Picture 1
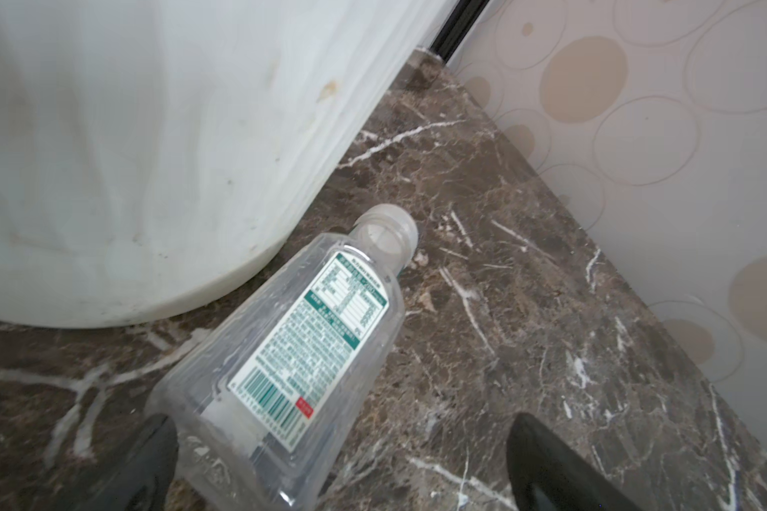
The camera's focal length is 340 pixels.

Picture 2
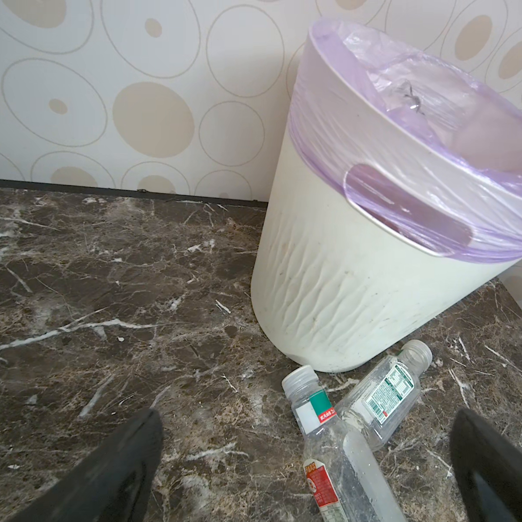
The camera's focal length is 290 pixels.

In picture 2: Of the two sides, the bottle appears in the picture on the right.
